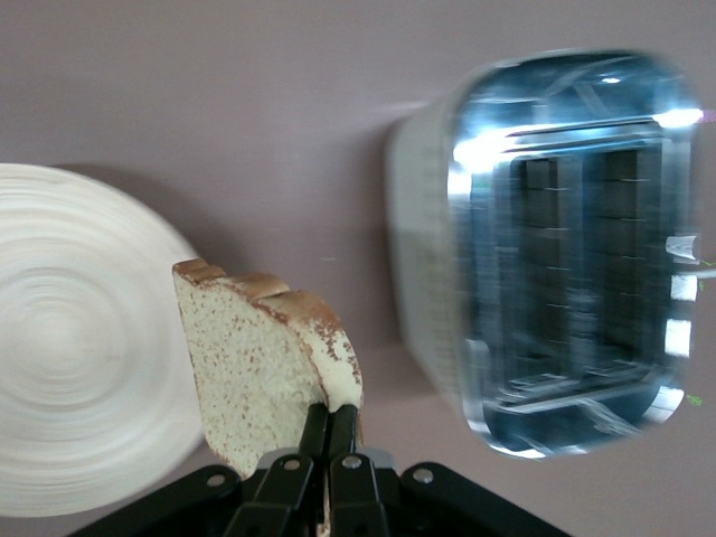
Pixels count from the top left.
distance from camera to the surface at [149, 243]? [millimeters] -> 359
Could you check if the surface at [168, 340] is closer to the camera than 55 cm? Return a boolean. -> True
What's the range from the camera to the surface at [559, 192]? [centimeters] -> 25.0
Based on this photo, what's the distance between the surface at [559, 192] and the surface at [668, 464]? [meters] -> 0.479
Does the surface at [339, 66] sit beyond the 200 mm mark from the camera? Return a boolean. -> True
